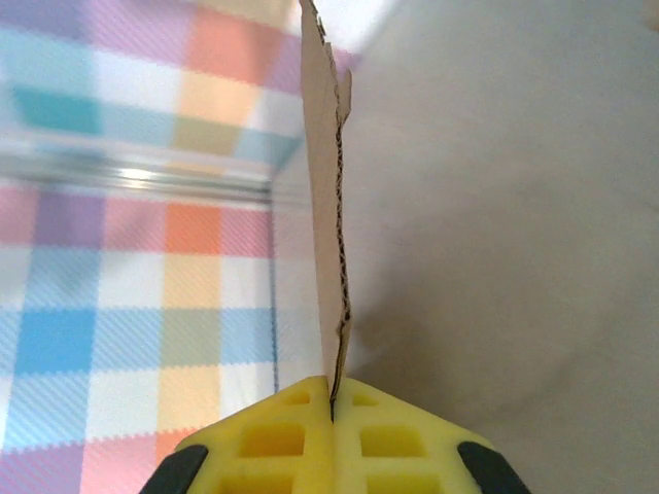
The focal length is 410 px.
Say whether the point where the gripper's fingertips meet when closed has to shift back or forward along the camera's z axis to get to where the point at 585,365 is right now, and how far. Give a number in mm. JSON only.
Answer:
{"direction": "forward", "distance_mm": 99}

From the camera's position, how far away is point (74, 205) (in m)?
0.598

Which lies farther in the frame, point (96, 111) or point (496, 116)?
point (96, 111)

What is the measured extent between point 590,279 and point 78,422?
60.0 cm

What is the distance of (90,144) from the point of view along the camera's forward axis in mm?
560

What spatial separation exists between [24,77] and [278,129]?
0.287m

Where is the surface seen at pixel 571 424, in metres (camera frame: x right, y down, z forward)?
(0.121, 0.086, 0.196)

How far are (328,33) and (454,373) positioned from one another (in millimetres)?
331

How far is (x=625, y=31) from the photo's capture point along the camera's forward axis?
185 mm

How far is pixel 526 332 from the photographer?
0.223 metres

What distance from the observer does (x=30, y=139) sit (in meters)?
0.540

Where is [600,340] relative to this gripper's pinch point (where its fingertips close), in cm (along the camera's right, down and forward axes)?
(12.7, 0.8, 9.4)

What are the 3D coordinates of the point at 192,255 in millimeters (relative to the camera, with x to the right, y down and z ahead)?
(-214, 12, 651)

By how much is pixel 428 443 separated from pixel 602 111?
198 mm

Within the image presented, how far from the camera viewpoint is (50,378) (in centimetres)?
52.8

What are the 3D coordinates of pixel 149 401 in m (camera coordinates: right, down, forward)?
(-0.247, 0.217, 0.568)

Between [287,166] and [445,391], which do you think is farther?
[287,166]

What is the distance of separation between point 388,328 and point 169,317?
0.396 meters

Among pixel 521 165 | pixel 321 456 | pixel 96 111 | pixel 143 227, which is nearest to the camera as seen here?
pixel 321 456

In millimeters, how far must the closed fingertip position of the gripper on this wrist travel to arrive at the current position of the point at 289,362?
474

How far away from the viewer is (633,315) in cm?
17.5

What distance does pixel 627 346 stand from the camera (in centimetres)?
17.6

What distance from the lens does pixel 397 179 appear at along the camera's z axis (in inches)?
13.61

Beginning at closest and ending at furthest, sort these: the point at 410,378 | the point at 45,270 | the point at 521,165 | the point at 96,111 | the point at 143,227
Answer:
the point at 521,165 → the point at 410,378 → the point at 96,111 → the point at 45,270 → the point at 143,227

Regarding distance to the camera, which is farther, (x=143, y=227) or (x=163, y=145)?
(x=143, y=227)

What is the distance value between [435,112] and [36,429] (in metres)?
0.592

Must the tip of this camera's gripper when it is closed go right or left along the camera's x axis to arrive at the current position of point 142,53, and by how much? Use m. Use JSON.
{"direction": "left", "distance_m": 0.188}
